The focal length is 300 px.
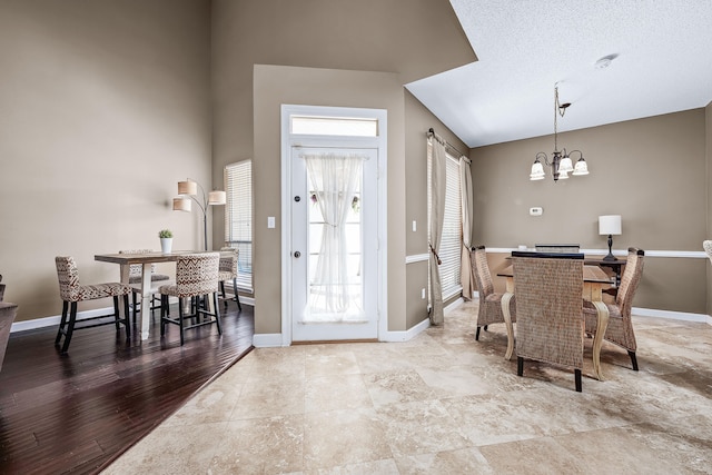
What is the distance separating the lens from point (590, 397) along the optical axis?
7.04ft

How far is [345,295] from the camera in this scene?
3191 mm

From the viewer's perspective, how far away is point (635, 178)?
14.3 ft

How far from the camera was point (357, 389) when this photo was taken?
226 centimetres

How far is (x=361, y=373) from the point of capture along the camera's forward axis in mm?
2525

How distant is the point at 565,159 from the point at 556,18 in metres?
1.40

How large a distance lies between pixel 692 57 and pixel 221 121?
6.04 metres

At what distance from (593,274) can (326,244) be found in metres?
2.58

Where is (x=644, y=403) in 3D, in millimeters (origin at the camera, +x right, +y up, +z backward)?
(1965, -1128, -2066)

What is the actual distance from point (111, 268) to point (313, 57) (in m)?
3.94

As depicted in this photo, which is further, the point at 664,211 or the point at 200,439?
the point at 664,211

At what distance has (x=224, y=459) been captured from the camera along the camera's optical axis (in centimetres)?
156

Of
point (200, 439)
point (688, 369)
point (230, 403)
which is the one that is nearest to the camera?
point (200, 439)

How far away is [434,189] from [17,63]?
16.8 feet

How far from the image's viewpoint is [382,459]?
5.10 ft

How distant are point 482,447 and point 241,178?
485 cm

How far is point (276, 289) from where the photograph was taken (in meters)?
3.14

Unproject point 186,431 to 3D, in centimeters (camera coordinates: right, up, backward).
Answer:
(-100, -114, -179)

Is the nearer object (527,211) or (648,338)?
(648,338)

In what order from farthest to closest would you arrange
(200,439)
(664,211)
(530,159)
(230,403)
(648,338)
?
(530,159), (664,211), (648,338), (230,403), (200,439)

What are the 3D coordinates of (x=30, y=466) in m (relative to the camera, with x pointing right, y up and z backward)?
(-1.63, -1.15, -1.52)

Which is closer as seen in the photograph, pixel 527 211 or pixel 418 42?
pixel 418 42

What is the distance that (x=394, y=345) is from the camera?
3164mm
